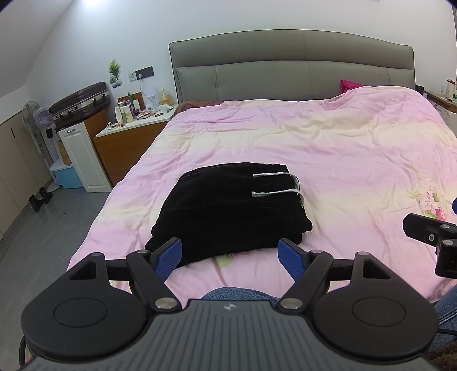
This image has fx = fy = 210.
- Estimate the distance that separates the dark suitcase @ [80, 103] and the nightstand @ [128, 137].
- The actual distance between the dark suitcase and the nightstand is close to 0.59 meters.
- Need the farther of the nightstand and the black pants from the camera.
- Of the pair the nightstand and the black pants, the one farther out is the nightstand.
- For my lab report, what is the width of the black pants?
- The span of the black pants from edge to edge is 0.34 meters.
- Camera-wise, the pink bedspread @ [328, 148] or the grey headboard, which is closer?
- Comparing the pink bedspread and the grey headboard, the smaller distance from the camera belongs to the pink bedspread.
